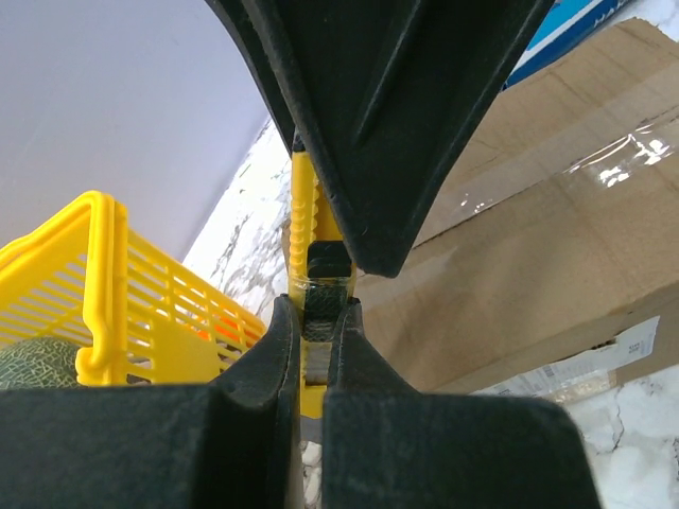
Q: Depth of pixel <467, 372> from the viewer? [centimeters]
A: Looks like 19.4 centimeters.
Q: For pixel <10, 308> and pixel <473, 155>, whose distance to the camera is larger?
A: Pixel <10, 308> is further.
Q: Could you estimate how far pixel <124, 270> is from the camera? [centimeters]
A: 28.5 centimeters.
